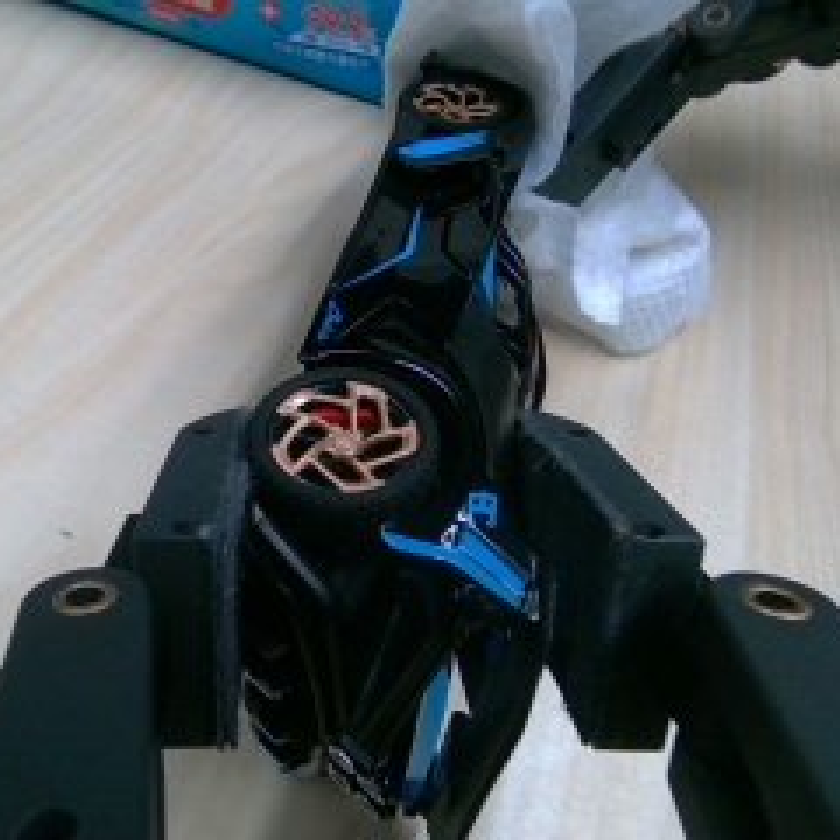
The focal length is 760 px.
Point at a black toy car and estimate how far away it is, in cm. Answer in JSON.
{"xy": [390, 568], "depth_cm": 8.6}
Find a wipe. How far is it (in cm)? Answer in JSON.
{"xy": [617, 253], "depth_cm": 20.8}
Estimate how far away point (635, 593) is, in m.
0.07
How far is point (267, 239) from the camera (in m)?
0.22
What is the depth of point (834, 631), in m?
0.06
